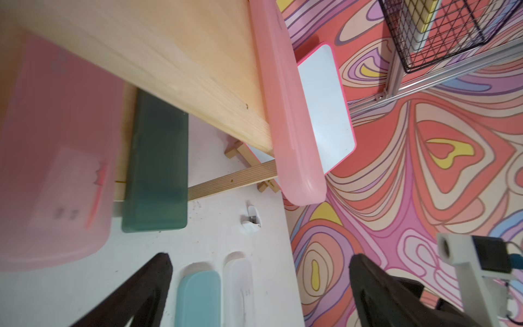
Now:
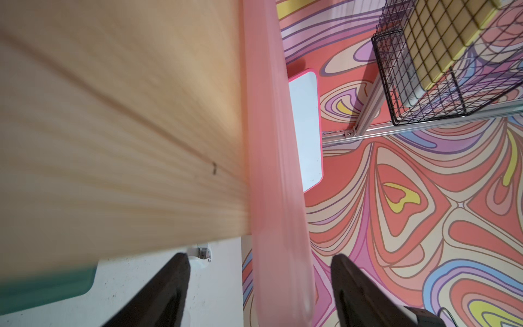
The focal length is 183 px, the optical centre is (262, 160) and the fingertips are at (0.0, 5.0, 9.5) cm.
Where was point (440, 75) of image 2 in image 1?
[429, 16]
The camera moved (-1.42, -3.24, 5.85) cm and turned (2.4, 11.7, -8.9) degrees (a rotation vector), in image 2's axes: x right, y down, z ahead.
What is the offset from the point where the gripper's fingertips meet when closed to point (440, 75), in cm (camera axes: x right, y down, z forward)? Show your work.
In image 1: (429, 16)
Lens distortion: small
With the camera's turn undone = (429, 16) rotated by (-2.4, -11.7, 8.9) degrees = (383, 68)
Parallax in x = 383 - 440 = -57 px
Pixels from centre = 383 - 262 = 121 px
Depth = (focal length × move right - pixels from centre × move ahead) / parallax = (183 × (-1.42) - 121 × 5.85) / (-57) = (-259.86 - 707.85) / (-57) = -967.71 / (-57) = 17.0 cm
Right of the camera ≈ 16.6 cm
Down from the camera ≈ -7.5 cm
From the fingertips = (right, down, depth) - fingertips = (16.6, -7.5, 17.0) - (0.0, 5.0, 9.5) = (16.6, -12.5, 7.5) cm
Is that point where the fingertips would close? no
